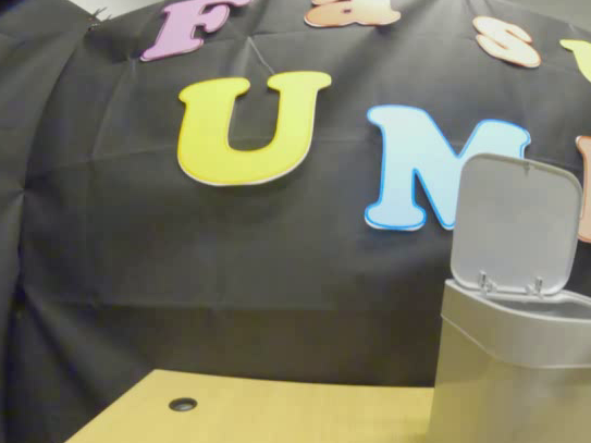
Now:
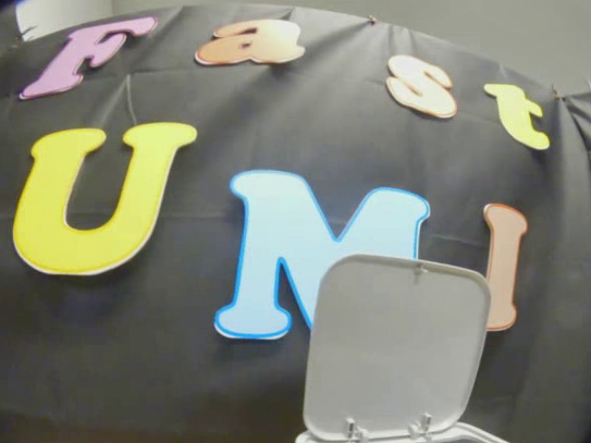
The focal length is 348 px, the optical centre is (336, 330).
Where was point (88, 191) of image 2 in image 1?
[244, 123]
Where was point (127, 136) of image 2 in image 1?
[271, 82]
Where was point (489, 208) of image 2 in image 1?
[580, 139]
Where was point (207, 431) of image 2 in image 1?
[355, 310]
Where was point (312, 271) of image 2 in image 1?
[440, 178]
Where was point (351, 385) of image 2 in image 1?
[483, 248]
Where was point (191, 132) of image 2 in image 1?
[326, 77]
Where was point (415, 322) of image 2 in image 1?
[525, 208]
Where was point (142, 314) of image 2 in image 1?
[304, 214]
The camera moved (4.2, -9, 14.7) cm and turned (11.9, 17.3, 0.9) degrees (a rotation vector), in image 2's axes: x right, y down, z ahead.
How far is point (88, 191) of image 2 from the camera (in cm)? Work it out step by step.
Match in image 1: (244, 123)
Lens distortion: too large to triangulate
Depth ≈ 43.2 cm
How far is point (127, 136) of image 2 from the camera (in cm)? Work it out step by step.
Match in image 1: (271, 82)
Lens distortion: too large to triangulate
Depth ≈ 43.5 cm
